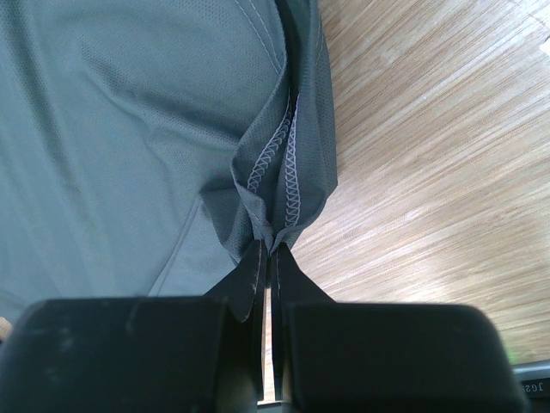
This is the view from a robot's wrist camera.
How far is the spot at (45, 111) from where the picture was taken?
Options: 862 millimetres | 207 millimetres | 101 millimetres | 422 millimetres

207 millimetres

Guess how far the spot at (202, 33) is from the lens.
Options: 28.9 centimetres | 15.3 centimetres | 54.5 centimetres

15.3 centimetres

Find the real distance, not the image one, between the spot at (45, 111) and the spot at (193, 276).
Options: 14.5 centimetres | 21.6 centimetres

14.5 centimetres

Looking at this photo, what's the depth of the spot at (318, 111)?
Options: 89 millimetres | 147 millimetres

147 millimetres

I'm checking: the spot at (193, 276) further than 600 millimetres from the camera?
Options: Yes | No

No

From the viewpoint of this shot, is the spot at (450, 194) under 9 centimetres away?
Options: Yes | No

No

